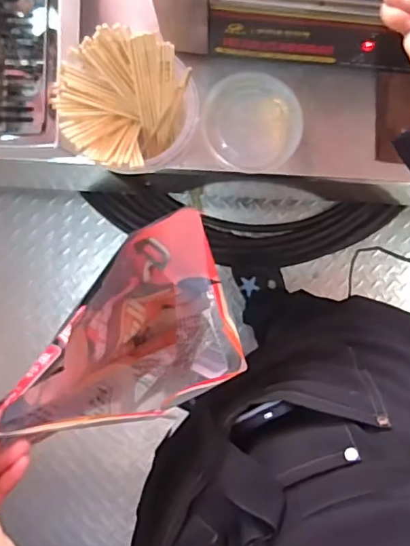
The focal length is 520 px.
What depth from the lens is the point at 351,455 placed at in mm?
397

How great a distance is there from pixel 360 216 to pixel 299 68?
77.7 centimetres

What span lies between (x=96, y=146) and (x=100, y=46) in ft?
0.29

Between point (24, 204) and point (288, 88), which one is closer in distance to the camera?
point (288, 88)

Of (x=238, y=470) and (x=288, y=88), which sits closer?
(x=238, y=470)

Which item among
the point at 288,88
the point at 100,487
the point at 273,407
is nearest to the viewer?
the point at 273,407

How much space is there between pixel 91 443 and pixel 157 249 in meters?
0.47

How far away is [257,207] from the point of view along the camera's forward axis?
1.37 metres

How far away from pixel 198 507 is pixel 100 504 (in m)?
0.48

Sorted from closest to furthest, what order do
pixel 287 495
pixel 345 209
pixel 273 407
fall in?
pixel 287 495 → pixel 273 407 → pixel 345 209

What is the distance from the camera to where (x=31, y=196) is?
4.471 feet

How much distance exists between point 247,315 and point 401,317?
63.5 cm

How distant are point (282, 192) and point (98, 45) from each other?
0.96m

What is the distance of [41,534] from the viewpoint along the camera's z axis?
2.822ft

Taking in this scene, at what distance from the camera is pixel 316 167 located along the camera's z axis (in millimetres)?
635

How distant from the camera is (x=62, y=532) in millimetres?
859

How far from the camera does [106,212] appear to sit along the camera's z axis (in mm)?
1354

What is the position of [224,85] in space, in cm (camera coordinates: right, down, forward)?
(2.3, -22.2, 59.0)

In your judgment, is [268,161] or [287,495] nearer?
[287,495]

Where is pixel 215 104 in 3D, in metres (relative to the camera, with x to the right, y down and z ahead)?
(0.012, -0.199, 0.593)

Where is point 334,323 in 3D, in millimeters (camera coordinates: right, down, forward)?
(159, 60, 631)

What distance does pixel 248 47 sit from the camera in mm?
549

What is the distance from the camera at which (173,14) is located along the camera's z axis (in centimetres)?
51.9
